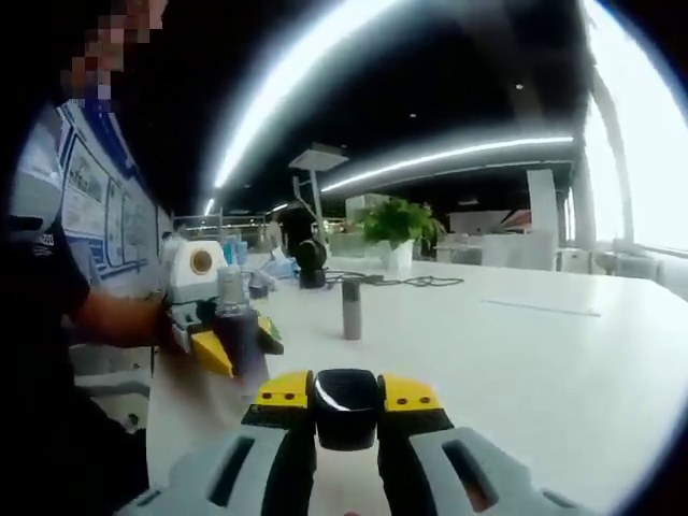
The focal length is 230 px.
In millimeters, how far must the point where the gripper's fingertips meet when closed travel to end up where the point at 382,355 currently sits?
142

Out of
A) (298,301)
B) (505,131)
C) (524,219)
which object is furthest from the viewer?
(524,219)

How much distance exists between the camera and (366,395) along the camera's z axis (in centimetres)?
8.2

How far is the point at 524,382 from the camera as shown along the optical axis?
0.15 metres

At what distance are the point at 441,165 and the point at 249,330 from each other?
5002mm

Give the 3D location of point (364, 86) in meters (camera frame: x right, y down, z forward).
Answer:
(0.122, -2.138, 2.104)

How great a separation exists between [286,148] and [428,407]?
14.213 ft

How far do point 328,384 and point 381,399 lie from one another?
0.02 m

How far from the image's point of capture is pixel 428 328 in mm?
329

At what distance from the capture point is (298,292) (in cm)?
59.5

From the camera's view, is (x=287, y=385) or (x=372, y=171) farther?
(x=372, y=171)

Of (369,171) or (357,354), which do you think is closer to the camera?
(357,354)

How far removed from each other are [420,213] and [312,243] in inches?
19.22

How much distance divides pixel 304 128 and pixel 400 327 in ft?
11.75

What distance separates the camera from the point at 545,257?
0.96m

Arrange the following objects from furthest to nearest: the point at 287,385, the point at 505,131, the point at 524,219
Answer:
the point at 524,219 → the point at 505,131 → the point at 287,385

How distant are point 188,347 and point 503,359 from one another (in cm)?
31.9

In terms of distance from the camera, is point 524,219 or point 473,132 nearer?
point 473,132

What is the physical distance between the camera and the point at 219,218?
15.611ft

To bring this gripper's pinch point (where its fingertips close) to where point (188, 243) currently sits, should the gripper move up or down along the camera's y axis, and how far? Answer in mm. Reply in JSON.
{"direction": "up", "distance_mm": 78}

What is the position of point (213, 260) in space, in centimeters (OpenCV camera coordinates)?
(-15.4, -0.4, 21.3)

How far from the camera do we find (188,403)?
0.14 meters

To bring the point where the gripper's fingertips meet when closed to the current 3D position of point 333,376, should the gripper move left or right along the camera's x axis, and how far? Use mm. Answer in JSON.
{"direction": "left", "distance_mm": 20}

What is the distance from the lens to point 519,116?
2.11 metres

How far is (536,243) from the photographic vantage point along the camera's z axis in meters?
1.00

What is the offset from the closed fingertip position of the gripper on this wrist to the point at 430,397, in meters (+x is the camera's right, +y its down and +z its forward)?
(0.018, -0.004, -0.054)

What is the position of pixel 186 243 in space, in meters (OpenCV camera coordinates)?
(-0.177, -0.022, 0.190)
